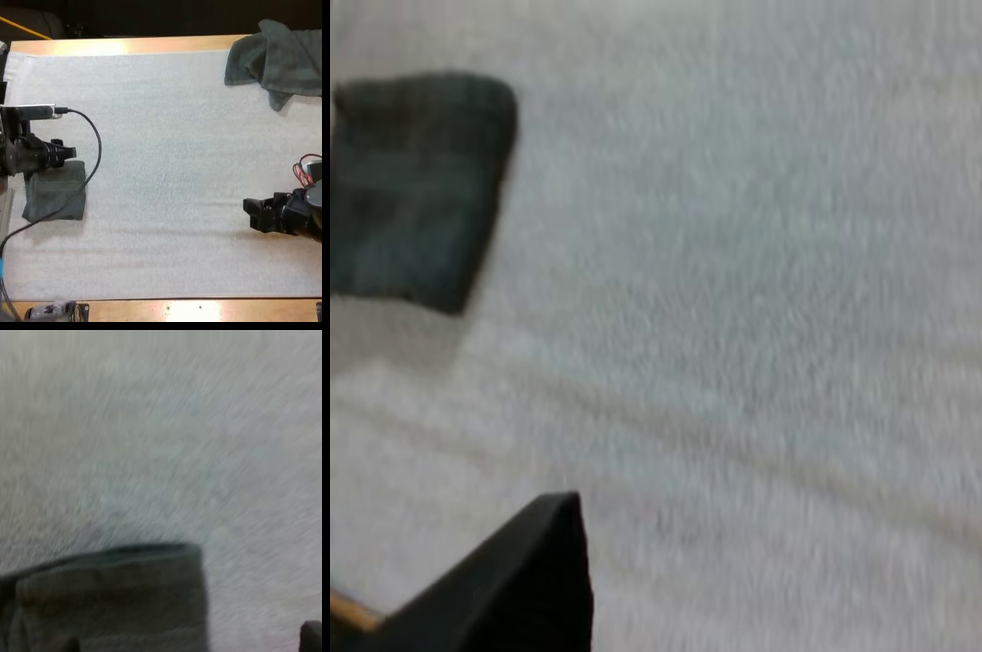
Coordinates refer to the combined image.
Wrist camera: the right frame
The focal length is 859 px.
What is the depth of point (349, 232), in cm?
55.6
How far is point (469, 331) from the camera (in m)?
0.522
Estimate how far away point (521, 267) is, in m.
0.519
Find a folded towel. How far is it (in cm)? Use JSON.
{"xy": [415, 183], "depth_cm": 55.0}
